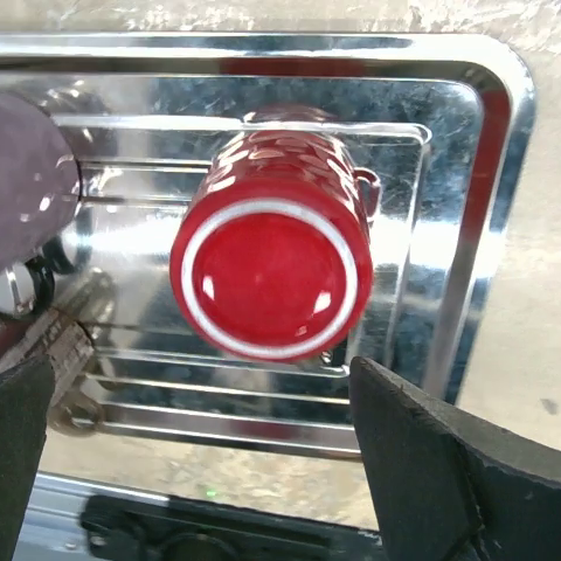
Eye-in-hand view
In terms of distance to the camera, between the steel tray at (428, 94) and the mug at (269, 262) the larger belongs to the steel tray.
